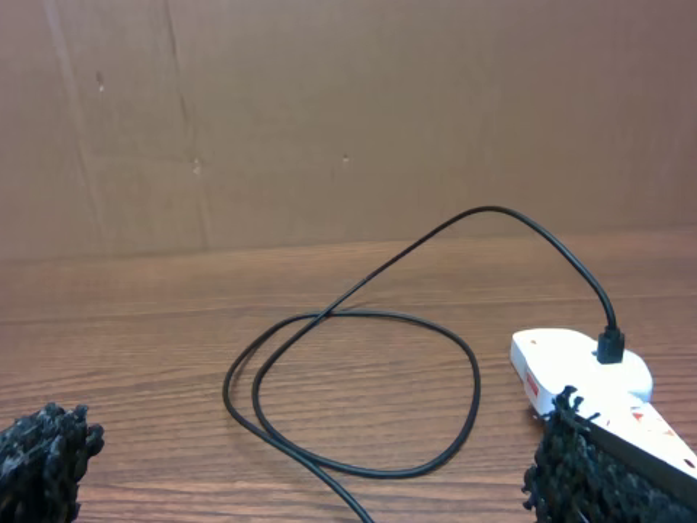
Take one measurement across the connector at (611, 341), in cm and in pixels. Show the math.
True size ≈ 2.3 cm
Endpoints: (607, 363), (614, 327)
Size in the image = √((614 − 607)² + (363 − 327)²) = 37 px
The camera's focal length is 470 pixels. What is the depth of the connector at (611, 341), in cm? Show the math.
Depth = focal length × true size ÷ size in the image = 470 × 2.3 ÷ 37 = 29.2 cm
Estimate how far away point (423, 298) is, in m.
0.495
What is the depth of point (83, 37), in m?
0.548
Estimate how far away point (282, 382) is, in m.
0.392
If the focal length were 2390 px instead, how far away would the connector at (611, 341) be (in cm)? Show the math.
Depth = focal length × true size ÷ size in the image = 2390 × 2.3 ÷ 37 = 148.6 cm
